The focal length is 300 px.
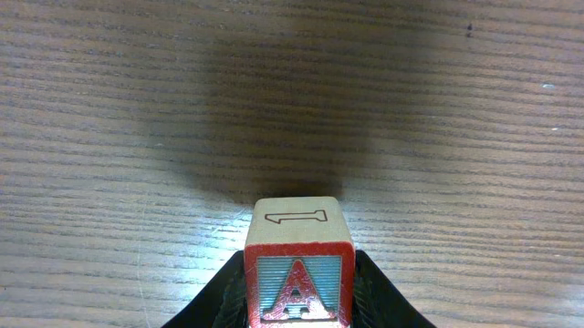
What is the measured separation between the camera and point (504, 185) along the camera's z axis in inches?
4.72

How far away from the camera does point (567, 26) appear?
4.14 inches

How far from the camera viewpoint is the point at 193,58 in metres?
0.10

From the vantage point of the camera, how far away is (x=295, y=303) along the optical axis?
3.24 inches

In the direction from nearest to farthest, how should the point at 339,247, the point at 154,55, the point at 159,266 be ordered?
the point at 339,247 → the point at 154,55 → the point at 159,266

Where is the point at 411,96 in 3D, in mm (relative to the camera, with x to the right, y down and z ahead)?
(43, -25, 108)

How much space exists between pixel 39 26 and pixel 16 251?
0.09 metres

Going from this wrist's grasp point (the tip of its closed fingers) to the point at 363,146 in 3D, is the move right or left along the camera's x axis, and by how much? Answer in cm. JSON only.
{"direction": "right", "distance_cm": 2.7}

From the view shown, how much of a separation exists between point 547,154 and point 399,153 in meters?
0.06

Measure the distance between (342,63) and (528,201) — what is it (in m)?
0.10

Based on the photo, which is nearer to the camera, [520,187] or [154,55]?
[154,55]

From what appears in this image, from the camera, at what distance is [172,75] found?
0.10 meters

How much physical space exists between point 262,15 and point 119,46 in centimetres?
4.8

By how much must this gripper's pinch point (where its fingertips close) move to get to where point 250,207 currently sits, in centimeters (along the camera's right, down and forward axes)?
(-1.6, -1.7, 2.0)

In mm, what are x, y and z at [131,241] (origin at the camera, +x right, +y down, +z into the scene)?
(-64, 31, 116)

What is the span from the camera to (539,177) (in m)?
0.12

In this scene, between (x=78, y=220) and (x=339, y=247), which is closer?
(x=339, y=247)

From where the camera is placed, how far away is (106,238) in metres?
0.12

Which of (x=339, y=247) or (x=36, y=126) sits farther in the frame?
(x=36, y=126)

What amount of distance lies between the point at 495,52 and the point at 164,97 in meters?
0.12

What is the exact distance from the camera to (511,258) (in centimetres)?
12.9

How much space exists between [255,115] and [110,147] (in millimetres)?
54

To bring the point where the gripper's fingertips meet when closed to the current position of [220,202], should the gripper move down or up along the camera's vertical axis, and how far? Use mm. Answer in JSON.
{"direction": "up", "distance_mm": 19}

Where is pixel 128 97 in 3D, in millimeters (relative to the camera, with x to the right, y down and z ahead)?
(-58, -23, 102)

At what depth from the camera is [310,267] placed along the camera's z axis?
80 mm

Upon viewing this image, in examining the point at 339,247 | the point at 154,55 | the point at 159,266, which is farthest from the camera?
the point at 159,266

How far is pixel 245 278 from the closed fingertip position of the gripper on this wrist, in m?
0.02
